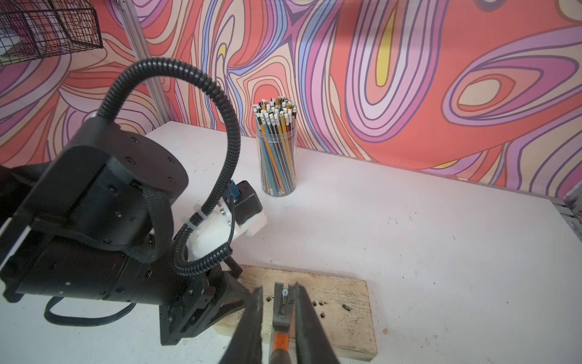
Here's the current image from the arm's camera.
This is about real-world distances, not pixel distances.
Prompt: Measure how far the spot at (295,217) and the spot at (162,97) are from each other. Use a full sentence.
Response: The Euclidean distance from the spot at (295,217) to the spot at (162,97) measures 68.9 cm.

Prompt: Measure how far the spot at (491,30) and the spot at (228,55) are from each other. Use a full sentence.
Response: The Euclidean distance from the spot at (491,30) to the spot at (228,55) measures 58.8 cm.

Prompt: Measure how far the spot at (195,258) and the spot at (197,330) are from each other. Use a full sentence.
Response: The Euclidean distance from the spot at (195,258) to the spot at (197,330) measures 6.7 cm.

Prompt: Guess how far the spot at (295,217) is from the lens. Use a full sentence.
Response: The spot at (295,217) appears at a camera distance of 42.9 cm.

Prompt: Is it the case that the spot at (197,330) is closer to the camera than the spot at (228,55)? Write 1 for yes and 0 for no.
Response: 1

